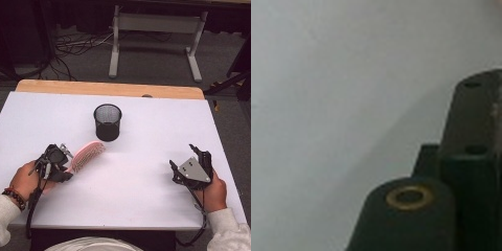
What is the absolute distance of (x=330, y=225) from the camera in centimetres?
11.7

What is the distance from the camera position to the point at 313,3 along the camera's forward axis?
4.70 inches

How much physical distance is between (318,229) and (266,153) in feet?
0.063

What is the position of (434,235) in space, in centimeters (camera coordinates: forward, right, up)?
(6.7, 0.7, -1.4)

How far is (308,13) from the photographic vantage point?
120 mm

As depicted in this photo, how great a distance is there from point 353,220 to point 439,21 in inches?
1.79

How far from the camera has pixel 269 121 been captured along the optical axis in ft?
0.396

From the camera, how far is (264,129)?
0.396ft

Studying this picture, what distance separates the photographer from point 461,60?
0.367 ft

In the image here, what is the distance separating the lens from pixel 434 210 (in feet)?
0.236

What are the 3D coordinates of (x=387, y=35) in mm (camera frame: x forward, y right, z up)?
(116, 3, 19)

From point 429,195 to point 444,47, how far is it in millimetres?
46

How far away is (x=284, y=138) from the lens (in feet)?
0.393

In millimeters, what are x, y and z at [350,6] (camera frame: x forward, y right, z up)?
(118, -5, 25)

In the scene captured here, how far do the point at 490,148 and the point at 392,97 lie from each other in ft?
0.138

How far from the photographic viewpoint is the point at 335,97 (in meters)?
0.118
